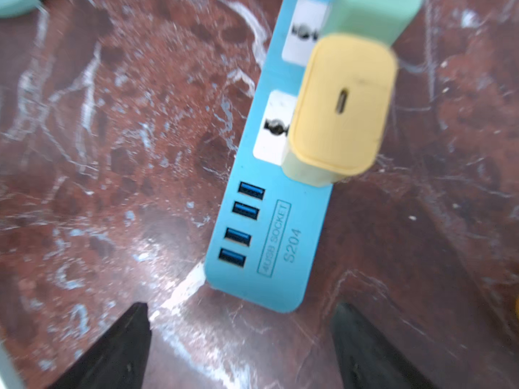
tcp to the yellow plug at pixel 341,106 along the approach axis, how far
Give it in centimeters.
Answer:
1.8
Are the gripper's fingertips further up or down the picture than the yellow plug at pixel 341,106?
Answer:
down
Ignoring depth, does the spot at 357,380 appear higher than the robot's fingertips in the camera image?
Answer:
no
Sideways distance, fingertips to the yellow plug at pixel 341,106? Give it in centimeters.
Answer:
right: 3.2
